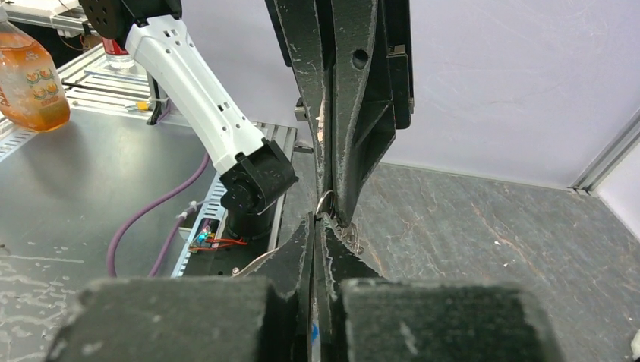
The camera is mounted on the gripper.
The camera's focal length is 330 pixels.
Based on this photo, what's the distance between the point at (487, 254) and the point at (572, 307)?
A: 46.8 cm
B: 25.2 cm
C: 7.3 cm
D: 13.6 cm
D
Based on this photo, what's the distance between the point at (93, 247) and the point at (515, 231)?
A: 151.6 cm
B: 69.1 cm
B
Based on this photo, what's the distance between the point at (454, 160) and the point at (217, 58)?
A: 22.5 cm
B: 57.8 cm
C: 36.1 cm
B
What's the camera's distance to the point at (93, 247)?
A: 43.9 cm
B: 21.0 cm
A
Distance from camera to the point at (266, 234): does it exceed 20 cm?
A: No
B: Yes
B
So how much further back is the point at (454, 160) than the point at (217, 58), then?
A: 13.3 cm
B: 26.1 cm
A
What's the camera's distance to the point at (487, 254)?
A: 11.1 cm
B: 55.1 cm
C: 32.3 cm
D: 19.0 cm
B
